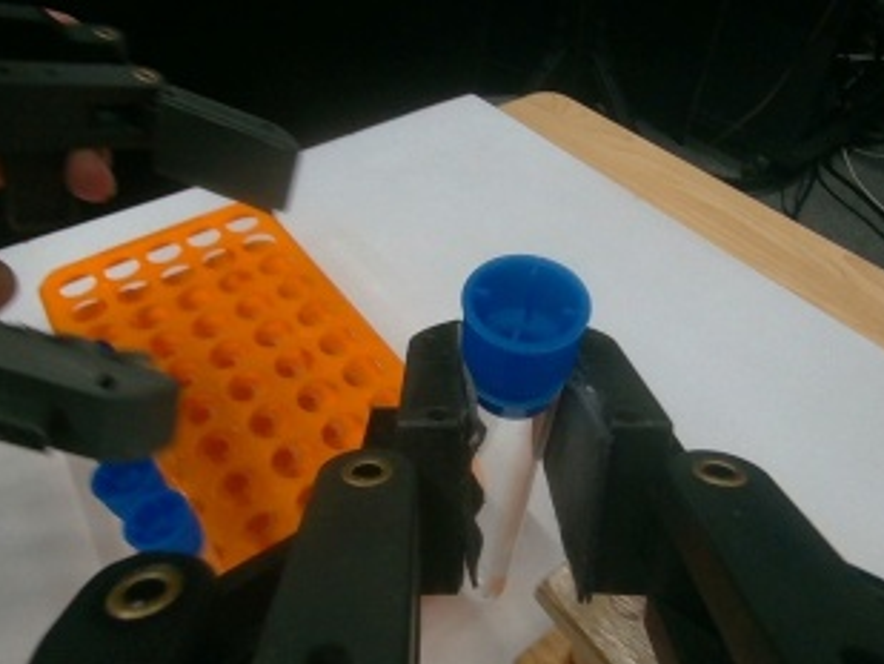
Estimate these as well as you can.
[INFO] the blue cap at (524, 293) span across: 0.012 m
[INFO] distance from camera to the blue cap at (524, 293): 0.069 m
